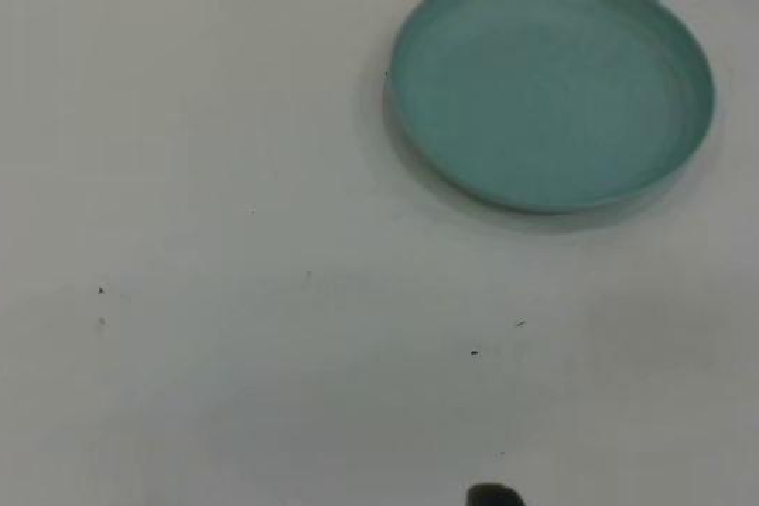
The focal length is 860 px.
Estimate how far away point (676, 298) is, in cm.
48.5
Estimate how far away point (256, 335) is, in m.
0.475
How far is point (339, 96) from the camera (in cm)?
55.0
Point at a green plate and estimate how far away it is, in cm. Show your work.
Pixel: (546, 105)
Endpoints: (393, 106), (713, 106)
Size in pixels = 713 - 393 = 320 px
Actual size ≈ 19.2 cm
Distance = focal length · actual size / size in pixels = 860 · 19.2 / 320 = 51.6 cm
